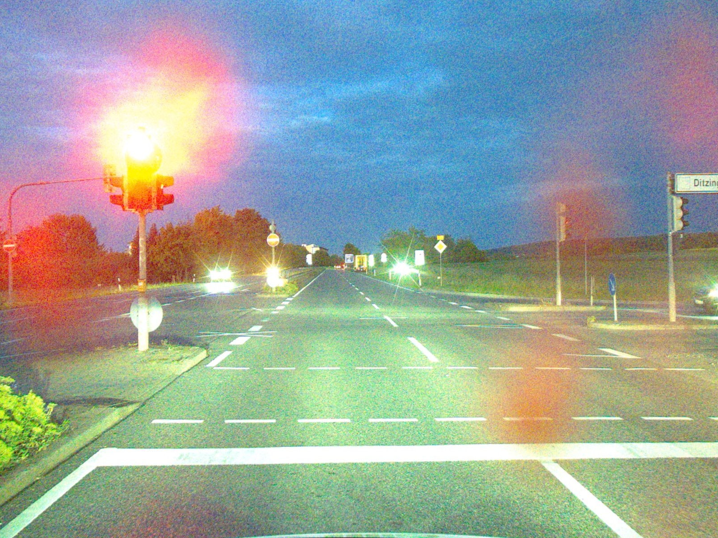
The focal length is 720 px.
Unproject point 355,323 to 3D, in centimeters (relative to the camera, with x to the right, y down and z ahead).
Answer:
(-10, 141, 1965)

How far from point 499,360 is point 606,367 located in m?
1.67

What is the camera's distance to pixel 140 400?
8.26 m

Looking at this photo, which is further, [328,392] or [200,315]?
[200,315]

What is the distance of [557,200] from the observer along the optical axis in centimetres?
2700

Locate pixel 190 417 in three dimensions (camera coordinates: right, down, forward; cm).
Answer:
(-172, 144, 735)

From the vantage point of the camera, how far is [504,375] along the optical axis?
10.4 m

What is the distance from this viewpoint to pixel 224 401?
27.2 feet

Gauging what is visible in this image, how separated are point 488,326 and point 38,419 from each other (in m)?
14.6

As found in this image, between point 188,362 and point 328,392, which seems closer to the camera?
point 328,392

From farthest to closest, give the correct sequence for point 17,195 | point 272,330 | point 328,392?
point 17,195 → point 272,330 → point 328,392

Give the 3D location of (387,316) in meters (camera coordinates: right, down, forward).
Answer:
(0.88, 1.41, 22.67)

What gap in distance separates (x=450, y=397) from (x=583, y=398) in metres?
1.56

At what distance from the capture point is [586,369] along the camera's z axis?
1120 cm

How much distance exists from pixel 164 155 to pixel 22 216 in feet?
89.2

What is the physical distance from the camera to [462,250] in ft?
155

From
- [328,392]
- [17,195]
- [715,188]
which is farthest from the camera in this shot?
[17,195]

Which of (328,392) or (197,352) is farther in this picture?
(197,352)

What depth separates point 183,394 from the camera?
8688 millimetres

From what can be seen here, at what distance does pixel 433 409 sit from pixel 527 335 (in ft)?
31.3

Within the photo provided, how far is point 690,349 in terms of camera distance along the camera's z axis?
1436 cm

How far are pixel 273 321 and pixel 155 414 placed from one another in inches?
501

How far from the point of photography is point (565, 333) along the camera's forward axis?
1733cm
